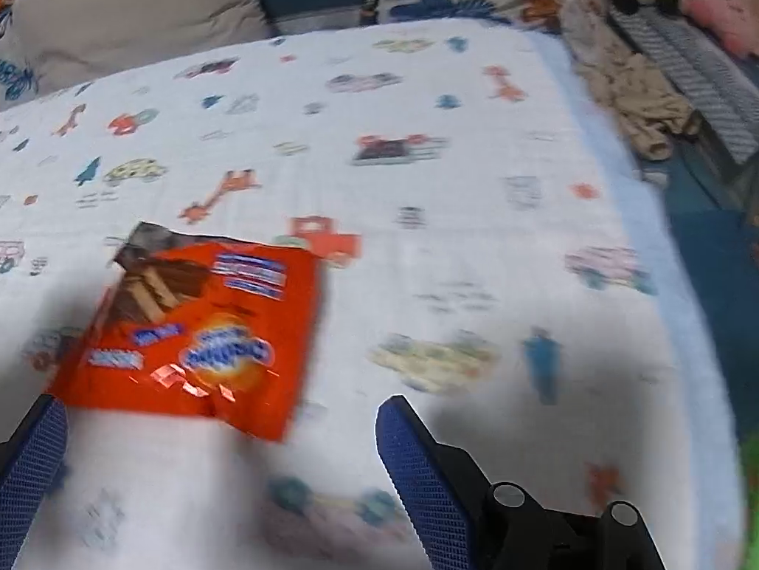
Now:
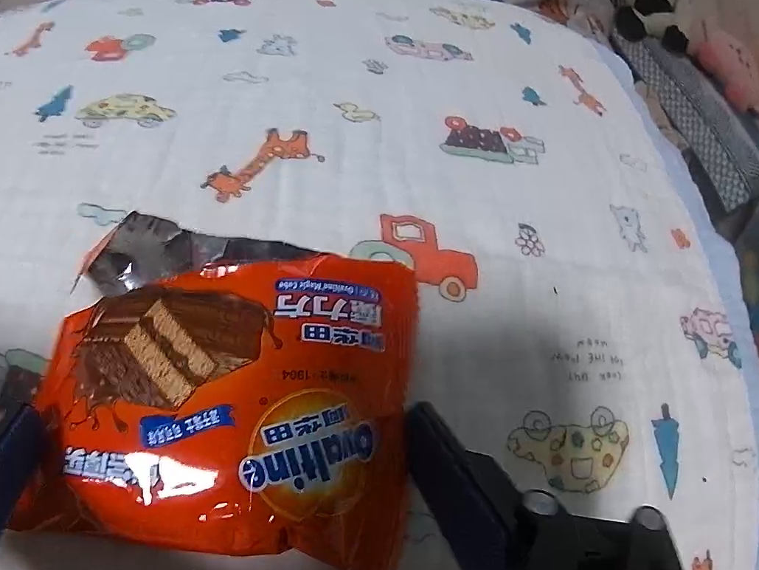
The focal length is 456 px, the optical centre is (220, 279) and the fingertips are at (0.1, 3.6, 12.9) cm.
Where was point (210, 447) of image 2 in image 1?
[170, 347]
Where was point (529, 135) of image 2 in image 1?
[436, 136]
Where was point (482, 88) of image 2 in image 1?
[401, 105]
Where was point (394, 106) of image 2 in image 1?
[322, 137]
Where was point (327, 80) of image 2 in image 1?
[274, 126]
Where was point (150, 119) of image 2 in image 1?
[151, 176]
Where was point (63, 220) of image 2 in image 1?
[95, 248]
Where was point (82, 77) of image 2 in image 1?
[106, 149]
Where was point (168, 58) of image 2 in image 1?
[166, 125]
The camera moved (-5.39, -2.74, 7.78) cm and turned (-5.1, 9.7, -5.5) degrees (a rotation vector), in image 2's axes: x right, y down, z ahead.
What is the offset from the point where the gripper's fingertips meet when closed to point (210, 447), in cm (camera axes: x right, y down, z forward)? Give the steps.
In image 1: (170, 347)
Lens distortion: small
Corrected for the turn = (170, 347) rotated by (5.1, -9.7, 5.5) degrees = (86, 299)
Shift in y = 299 - 447 = -148 px
Pixels from centre = 299 - 279 = 20 px
Depth = (focal length * move down - pixels from centre * move ahead) / shift = (456 * (-2.74) - 20 * 7.78) / (-148) = (-1249.44 - 155.6) / (-148) = -1405.04 / (-148) = 9.5 cm
Right of the camera: about -0.2 cm
Down from the camera: about 3.7 cm
Offset = (right, down, depth) - fingertips = (-0.2, 3.7, 9.5) - (0.1, 3.6, 12.9) = (-0.3, 0.1, -3.4) cm
Between the fingers? maybe
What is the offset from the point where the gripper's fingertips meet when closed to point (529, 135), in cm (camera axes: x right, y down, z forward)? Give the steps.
In image 1: (436, 136)
Lens distortion: too large to triangulate
Estimated depth: about 17.4 cm
Right of the camera: about 14.9 cm
Down from the camera: about -6.9 cm
Offset = (right, down, depth) - fingertips = (14.9, -6.9, 17.4) - (0.1, 3.6, 12.9) = (14.8, -10.5, 4.5) cm
Between the fingers? no
